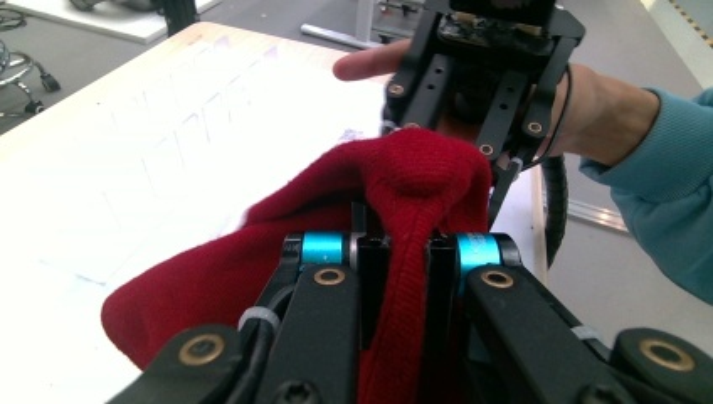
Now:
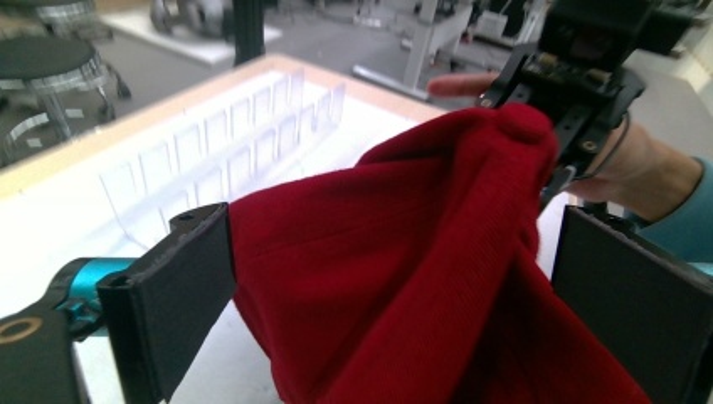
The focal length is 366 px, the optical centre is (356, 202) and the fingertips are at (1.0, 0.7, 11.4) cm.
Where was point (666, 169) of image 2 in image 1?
[621, 109]
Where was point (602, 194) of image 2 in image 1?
[558, 147]
